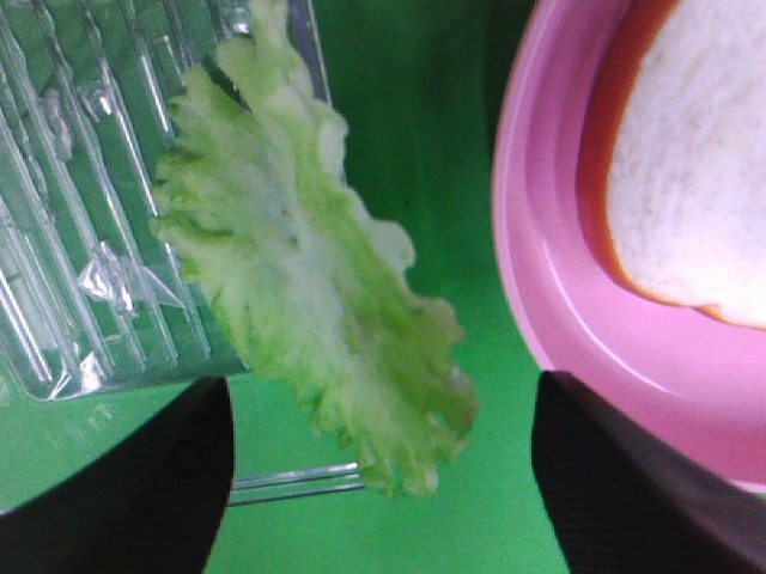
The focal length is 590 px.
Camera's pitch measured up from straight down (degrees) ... 28°
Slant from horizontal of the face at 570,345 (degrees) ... 54°
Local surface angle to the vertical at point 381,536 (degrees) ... 90°
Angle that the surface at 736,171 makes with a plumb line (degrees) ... 84°
